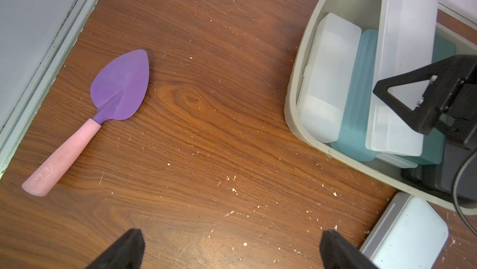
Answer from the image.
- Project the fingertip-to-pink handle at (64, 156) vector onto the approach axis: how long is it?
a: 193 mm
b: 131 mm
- b
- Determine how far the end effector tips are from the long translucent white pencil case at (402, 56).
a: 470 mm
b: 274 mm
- b
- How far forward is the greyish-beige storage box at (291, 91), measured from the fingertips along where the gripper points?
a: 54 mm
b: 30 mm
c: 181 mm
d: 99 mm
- c
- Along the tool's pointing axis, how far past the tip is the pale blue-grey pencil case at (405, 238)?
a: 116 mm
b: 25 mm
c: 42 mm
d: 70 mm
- a
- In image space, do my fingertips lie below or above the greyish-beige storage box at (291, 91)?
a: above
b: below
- b
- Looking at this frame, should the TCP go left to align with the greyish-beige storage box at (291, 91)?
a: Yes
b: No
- b
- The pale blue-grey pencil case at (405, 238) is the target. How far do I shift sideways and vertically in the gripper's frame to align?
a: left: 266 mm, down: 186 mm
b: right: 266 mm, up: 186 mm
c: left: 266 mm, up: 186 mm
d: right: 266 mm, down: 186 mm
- d
